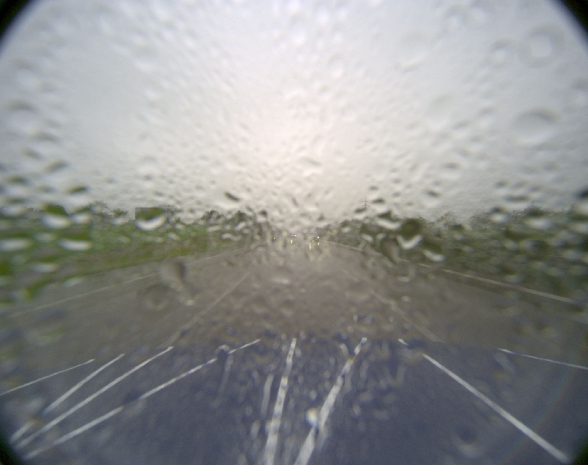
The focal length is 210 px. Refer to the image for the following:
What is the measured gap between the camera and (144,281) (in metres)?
7.82

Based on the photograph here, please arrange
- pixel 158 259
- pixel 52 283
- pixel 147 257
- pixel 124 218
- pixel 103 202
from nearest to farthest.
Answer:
pixel 52 283, pixel 158 259, pixel 147 257, pixel 103 202, pixel 124 218

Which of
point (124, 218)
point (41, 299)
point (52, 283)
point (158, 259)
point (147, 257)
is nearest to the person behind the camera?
point (41, 299)

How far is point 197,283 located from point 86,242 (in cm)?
2234

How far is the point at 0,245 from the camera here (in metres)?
18.3

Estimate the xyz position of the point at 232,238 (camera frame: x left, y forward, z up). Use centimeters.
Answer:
(1335, 4380, -90)

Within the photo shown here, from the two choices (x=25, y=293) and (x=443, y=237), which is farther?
(x=443, y=237)

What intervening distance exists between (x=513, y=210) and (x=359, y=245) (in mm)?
62468

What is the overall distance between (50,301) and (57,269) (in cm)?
849

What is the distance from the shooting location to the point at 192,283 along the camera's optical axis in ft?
23.7

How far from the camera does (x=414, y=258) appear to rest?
449 inches

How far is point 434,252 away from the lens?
33.2 ft

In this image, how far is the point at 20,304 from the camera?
5429 millimetres

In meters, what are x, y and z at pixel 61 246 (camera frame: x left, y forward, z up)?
(21.10, 18.66, -1.03)

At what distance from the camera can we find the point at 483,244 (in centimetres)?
786

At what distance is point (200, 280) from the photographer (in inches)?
305

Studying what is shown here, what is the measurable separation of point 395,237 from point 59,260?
70.0ft

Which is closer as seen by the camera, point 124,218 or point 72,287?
point 72,287

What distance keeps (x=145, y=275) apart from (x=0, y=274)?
286 inches

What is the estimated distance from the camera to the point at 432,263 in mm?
9778

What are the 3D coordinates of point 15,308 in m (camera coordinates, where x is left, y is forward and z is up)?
(6.86, 5.06, -1.81)

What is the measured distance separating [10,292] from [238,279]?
271 inches

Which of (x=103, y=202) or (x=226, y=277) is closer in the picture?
(x=226, y=277)
